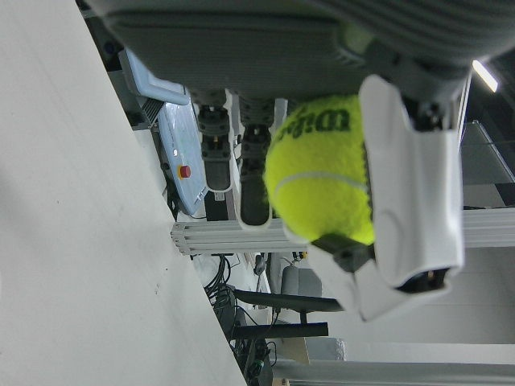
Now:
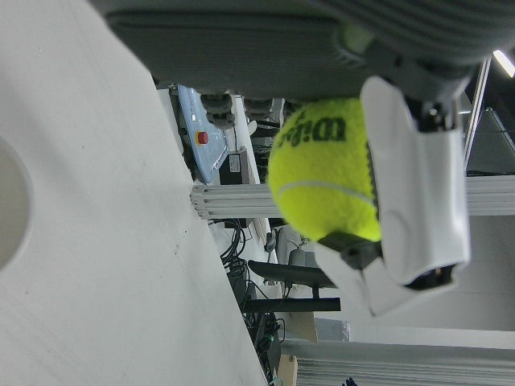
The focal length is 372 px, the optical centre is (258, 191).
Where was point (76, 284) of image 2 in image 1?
[50, 337]
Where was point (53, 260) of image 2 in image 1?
[26, 317]
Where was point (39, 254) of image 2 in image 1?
[11, 313]
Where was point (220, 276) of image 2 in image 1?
[204, 309]
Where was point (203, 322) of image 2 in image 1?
[188, 357]
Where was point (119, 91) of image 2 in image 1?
[94, 142]
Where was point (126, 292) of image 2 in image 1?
[104, 338]
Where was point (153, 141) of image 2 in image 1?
[130, 185]
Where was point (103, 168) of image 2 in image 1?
[78, 219]
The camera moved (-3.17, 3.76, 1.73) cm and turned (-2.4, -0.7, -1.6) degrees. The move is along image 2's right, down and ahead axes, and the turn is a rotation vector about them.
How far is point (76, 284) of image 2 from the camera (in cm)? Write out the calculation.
Same point in image 1: (50, 337)
Lens distortion: small
Corrected for the turn = (50, 337) rotated by (2.4, 0.7, 1.6) degrees = (55, 313)
Disparity in y = 313 - 284 = 29 px
Pixels from centre = 313 - 191 = 122 px
Depth = (focal length * move down - pixels from centre * move ahead) / disparity = (372 * 3.76 - 122 * 1.73) / 29 = (1398.72 - 211.06) / 29 = 1187.66 / 29 = 41.0 cm
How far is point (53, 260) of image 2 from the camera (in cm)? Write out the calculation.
Same point in image 1: (26, 317)
Lens distortion: small
Corrected for the turn = (26, 317) rotated by (2.4, 0.7, 1.6) degrees = (32, 293)
Disparity in y = 293 - 260 = 33 px
Pixels from centre = 293 - 191 = 102 px
Depth = (focal length * move down - pixels from centre * move ahead) / disparity = (372 * 3.76 - 102 * 1.73) / 33 = (1398.72 - 176.46) / 33 = 1222.26 / 33 = 37.0 cm
